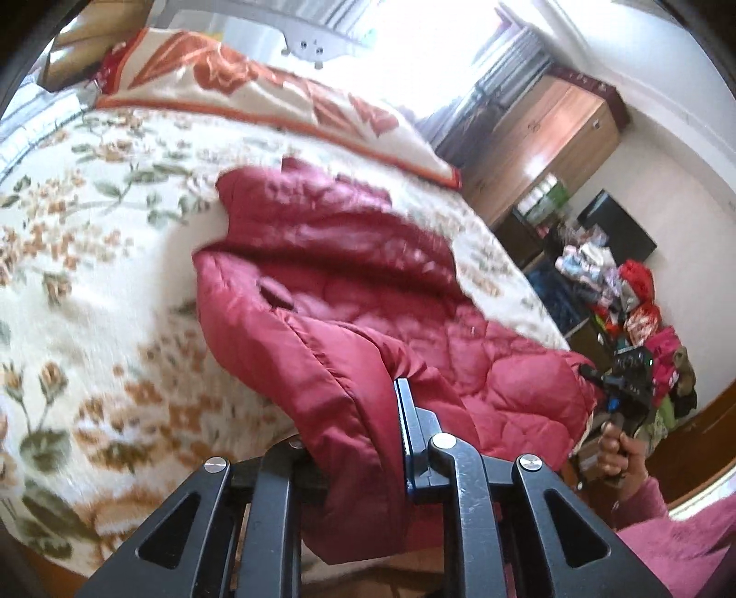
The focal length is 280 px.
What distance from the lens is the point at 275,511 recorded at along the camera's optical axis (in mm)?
52

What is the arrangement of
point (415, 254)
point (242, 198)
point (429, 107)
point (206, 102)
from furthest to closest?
point (429, 107), point (206, 102), point (415, 254), point (242, 198)

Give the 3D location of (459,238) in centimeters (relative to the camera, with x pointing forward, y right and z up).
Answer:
(94.2, 31.0, 25.0)

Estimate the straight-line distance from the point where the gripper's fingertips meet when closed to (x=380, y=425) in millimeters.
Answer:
47

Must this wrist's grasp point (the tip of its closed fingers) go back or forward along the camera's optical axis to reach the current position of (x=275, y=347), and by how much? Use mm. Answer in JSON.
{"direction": "back", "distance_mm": 33}

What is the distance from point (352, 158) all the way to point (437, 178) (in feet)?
1.670

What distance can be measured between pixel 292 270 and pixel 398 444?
0.911ft

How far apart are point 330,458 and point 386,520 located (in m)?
0.026

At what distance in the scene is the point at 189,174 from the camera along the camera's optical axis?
0.379 metres

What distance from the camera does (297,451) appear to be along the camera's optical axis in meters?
0.079

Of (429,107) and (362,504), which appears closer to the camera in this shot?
(362,504)

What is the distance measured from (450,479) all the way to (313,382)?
0.051 metres

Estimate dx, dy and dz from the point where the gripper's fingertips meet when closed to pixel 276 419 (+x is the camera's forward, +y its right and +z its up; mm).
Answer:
(94, -80, -58)

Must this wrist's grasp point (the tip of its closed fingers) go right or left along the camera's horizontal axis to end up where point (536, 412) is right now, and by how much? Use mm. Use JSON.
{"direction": "right", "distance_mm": 234}

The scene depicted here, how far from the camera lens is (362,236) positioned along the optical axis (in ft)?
1.253

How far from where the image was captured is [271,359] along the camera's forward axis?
95 mm

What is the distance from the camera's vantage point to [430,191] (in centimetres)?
116.7

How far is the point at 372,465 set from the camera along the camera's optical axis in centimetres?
7.4

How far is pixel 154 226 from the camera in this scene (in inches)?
10.97

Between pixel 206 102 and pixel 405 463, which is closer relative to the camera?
pixel 405 463

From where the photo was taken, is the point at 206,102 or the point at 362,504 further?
the point at 206,102

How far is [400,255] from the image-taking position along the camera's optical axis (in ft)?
1.362

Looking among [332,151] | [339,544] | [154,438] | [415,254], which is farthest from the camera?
[332,151]

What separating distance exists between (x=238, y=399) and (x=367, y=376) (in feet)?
0.558

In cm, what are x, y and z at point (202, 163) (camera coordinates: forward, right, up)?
(42.2, -31.6, 27.9)

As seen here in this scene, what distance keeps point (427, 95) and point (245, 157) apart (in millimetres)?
1948

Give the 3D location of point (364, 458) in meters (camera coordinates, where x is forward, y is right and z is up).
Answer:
(0.074, -0.002, -0.042)
